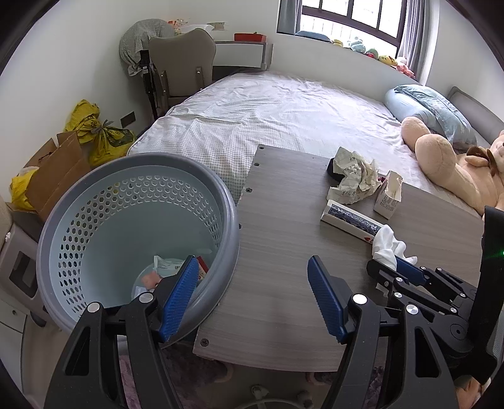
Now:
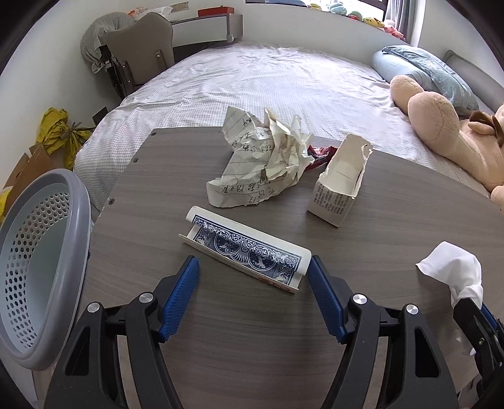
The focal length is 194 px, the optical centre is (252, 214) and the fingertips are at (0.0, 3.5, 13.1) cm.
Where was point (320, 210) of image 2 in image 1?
[381, 209]
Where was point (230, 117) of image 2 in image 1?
[341, 153]
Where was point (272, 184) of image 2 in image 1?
[360, 193]
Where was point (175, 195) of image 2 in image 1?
[296, 192]
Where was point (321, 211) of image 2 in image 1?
[382, 210]
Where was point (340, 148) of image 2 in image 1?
[388, 179]
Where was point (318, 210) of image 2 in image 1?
[380, 209]
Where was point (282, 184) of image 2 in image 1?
[366, 194]
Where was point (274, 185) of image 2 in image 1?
[361, 194]
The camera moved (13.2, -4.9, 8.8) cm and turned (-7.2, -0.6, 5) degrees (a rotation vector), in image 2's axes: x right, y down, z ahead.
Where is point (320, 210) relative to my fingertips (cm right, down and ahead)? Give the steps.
Match in image 1: (381, 209)
Lens distortion: too large to triangulate
Estimated depth ≈ 13.7 cm
Right of the camera ≈ 5.0 cm
Down from the camera ≈ -0.3 cm
From the fingertips = (right, down, depth) − fingertips = (5.0, -0.3, 13.7) − (0.0, 3.5, 13.1) = (5.0, -3.8, 0.6) cm
Between the fingers? no
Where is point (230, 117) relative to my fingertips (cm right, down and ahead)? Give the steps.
Match in image 1: (341, 153)
Lens distortion: too large to triangulate
Estimated depth ≈ 13.6 cm
Right of the camera ≈ -1.8 cm
Down from the camera ≈ -7.5 cm
From the fingertips = (right, down, depth) − fingertips = (-1.8, -7.5, 13.6) − (0.0, 3.5, 13.1) = (-1.8, -11.0, 0.5) cm
Between the fingers? no
